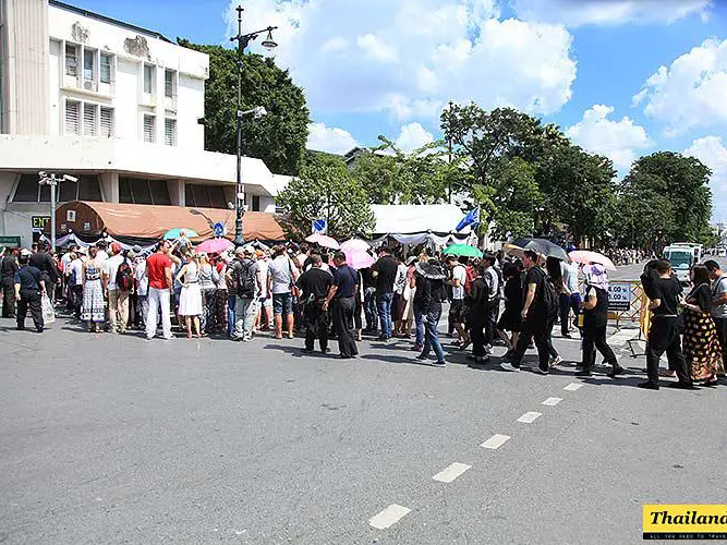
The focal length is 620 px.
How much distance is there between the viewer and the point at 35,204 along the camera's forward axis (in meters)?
27.2

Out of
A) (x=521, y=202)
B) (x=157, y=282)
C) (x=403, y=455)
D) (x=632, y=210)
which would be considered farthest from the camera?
(x=632, y=210)

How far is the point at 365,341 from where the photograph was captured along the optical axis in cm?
1267

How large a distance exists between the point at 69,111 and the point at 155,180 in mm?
6520

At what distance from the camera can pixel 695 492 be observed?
483 centimetres

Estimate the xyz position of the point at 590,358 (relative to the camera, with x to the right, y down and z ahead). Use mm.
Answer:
(3460, 1305, 9426)

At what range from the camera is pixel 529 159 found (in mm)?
56368

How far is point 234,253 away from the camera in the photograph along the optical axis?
13.7 meters

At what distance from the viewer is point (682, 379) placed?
859 cm

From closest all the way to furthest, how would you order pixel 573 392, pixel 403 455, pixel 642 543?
pixel 642 543
pixel 403 455
pixel 573 392

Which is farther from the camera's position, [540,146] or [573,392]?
[540,146]

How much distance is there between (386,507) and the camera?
4.51 meters

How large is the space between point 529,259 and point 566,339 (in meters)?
4.13

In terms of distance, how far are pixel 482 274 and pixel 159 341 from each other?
6.36 meters

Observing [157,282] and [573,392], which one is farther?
[157,282]

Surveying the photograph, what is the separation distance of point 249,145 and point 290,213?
1778 cm

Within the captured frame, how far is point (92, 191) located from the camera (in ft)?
92.7

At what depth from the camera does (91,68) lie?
32758 millimetres

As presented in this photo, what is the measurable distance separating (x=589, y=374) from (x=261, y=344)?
5.97 meters

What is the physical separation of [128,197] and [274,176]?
27.4 feet

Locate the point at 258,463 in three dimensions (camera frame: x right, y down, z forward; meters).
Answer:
(-0.90, 1.65, 5.40)

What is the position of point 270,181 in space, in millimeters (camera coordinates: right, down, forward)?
(-4950, -4872, 33430)

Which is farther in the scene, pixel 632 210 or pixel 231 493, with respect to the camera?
pixel 632 210
